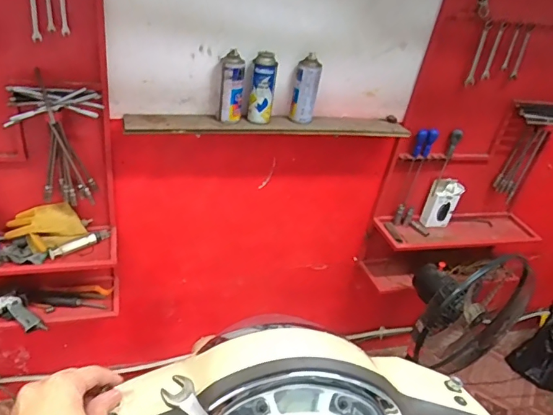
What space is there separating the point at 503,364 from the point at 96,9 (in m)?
2.101

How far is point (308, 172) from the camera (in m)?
1.437

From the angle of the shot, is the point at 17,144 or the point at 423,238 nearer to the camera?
the point at 17,144

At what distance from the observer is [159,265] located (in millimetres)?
1495

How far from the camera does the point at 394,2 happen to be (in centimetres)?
121.9

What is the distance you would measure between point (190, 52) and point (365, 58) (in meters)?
0.473

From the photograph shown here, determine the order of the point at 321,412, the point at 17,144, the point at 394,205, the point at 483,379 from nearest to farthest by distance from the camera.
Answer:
the point at 321,412 → the point at 17,144 → the point at 394,205 → the point at 483,379

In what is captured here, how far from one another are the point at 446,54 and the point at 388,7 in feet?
0.845

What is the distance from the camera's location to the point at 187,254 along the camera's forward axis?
150.2 centimetres

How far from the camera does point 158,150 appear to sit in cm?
127.5

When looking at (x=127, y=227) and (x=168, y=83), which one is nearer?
(x=168, y=83)

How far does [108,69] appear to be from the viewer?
109.5 cm

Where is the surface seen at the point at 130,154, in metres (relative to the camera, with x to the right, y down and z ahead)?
(-0.398, -0.144, 1.250)

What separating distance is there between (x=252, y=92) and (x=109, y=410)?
36.29 inches

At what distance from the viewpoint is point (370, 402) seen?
481 mm

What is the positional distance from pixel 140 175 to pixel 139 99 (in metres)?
0.234

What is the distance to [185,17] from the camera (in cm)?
109.6

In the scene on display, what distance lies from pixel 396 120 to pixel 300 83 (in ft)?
1.124

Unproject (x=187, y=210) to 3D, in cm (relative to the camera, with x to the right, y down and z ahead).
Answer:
(-27.5, 1.0, 143.1)

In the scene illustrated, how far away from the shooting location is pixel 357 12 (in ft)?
3.968

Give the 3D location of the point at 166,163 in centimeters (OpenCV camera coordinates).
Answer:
(-31.6, -12.5, 131.8)

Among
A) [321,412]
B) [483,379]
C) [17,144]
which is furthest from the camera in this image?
[483,379]

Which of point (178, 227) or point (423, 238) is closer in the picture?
point (178, 227)
